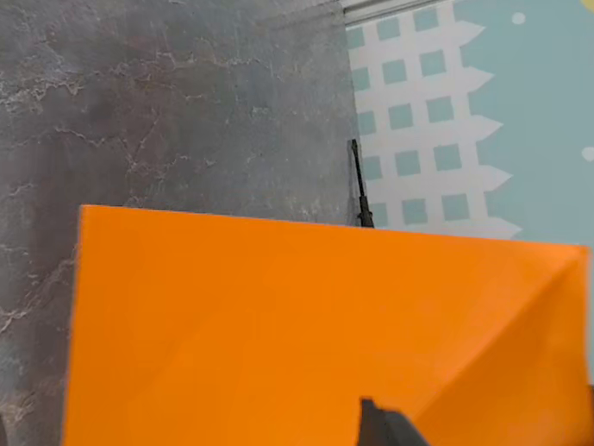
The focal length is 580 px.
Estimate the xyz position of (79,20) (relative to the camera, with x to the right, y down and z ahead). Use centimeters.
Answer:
(-10.5, -9.2, 25.8)

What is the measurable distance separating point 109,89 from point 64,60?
0.034m

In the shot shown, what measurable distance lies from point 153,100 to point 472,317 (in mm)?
188

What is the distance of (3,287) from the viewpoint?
207 millimetres

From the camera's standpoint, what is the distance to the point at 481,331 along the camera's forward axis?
0.777 feet

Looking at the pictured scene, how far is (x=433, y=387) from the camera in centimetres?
23.3

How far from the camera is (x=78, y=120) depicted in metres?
0.253

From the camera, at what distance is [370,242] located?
226mm

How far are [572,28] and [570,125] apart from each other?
0.111 metres

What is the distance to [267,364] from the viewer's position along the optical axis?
0.707ft

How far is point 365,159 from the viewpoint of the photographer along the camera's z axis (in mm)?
845

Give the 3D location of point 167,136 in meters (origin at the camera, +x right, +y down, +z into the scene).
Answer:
(-0.076, -0.047, 0.327)

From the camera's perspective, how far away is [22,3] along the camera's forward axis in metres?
0.222

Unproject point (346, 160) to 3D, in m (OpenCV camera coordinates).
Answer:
(0.050, -0.071, 0.684)

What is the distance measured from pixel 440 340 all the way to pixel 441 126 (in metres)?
0.616

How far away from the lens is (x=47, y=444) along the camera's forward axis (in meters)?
0.225

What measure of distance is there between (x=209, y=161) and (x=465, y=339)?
195mm

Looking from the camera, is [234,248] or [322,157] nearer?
[234,248]

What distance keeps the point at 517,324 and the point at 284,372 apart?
0.088 metres
